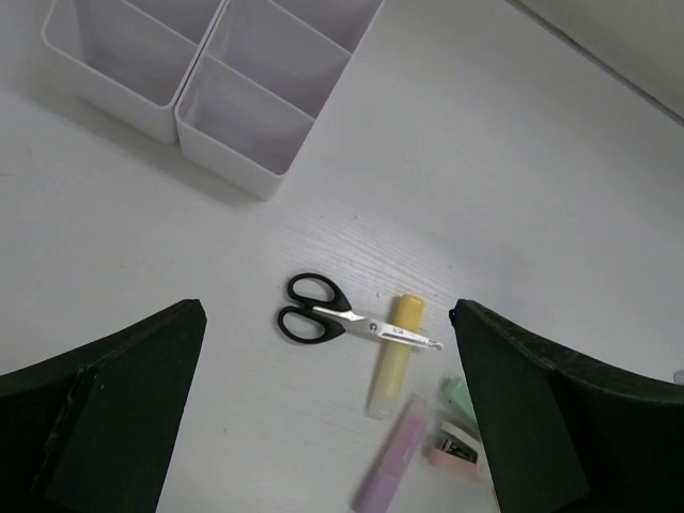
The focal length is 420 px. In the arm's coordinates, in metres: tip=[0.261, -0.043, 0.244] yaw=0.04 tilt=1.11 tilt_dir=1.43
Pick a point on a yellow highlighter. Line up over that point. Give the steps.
Yellow highlighter: at (395, 355)
Spot straight below the gripper: (251, 330)
Gap right in the image ≈ 0.132 m
Gap up in the image ≈ -0.023 m
Image right, in the arm's axes = (cos(yaw), sin(yaw)) = (cos(0.04), sin(0.04)) = (0.999, 0.040)
Image up, in the arm's axes = (-sin(yaw), cos(yaw)) = (-0.040, 0.999)
Move = gap right × image right + gap up × image up = 0.132 × (0.999, 0.040) + (-0.023) × (-0.040, 0.999) = (0.133, -0.018) m
Target = tip + move = (0.261, -0.043) + (0.133, -0.018) = (0.394, -0.061) m
Length of the move = √(0.133² + (-0.018)²) = 0.134 m
Lined up before the move (within 0.02 m)? 0.134 ≥ 0.02, so no
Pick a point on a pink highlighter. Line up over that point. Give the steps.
Pink highlighter: at (376, 497)
Spot straight below the gripper: (251, 330)
Gap right in the image ≈ 0.113 m
Gap up in the image ≈ -0.148 m
Image right, in the arm's axes = (cos(yaw), sin(yaw)) = (cos(0.04), sin(0.04)) = (0.999, 0.040)
Image up, in the arm's axes = (-sin(yaw), cos(yaw)) = (-0.040, 0.999)
Move = gap right × image right + gap up × image up = 0.113 × (0.999, 0.040) + (-0.148) × (-0.040, 0.999) = (0.119, -0.143) m
Target = tip + move = (0.261, -0.043) + (0.119, -0.143) = (0.380, -0.186) m
Length of the move = √(0.119² + (-0.143)²) = 0.186 m
Lined up before the move (within 0.02 m)? 0.186 ≥ 0.02, so no
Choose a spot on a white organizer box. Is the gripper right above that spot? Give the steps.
White organizer box: at (233, 77)
Spot straight below the gripper: (251, 330)
Gap right in the image ≈ -0.030 m
Gap up in the image ≈ 0.181 m
Image right, in the arm's axes = (cos(yaw), sin(yaw)) = (cos(0.04), sin(0.04)) = (0.999, 0.040)
Image up, in the arm's axes = (-sin(yaw), cos(yaw)) = (-0.040, 0.999)
Move = gap right × image right + gap up × image up = -0.030 × (0.999, 0.040) + 0.181 × (-0.040, 0.999) = (-0.037, 0.180) m
Target = tip + move = (0.261, -0.043) + (-0.037, 0.180) = (0.224, 0.137) m
Length of the move = √((-0.037)² + 0.180²) = 0.184 m
Lined up (within 0.02 m)? 0.184 ≥ 0.02, so no
